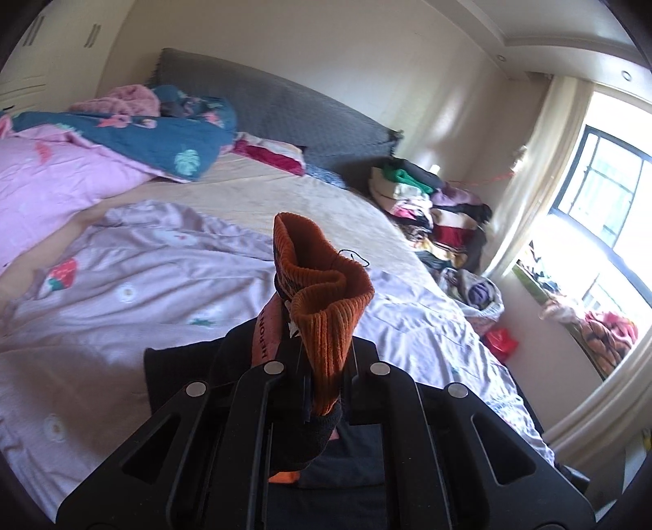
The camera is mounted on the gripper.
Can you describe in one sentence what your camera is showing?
My black gripper is in front of a bed with rumpled bedding, holding up a piece of clothing with a ribbed rust-orange part, with stacked clothes and a bright window beyond.
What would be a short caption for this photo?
Gripper handling clothing over a bed
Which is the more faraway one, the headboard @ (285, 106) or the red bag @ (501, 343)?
the headboard
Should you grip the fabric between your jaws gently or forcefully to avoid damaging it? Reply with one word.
Gently
